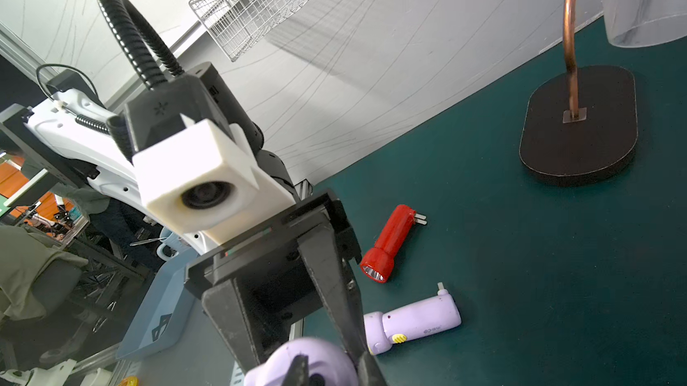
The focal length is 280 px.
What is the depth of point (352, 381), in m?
0.10
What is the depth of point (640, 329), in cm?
24.5
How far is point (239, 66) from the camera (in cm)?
61.4
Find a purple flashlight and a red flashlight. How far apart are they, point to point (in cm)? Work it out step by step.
Purple flashlight: at (431, 316), depth ≈ 31.4 cm
Red flashlight: at (376, 265), depth ≈ 40.4 cm
Difference across the image ≈ 6.1 cm
Depth difference = 40.4 - 31.4 = 9.0 cm
Total distance = √(difference across the image² + depth difference²) = √(6.1² + 9.0²) = 10.9 cm
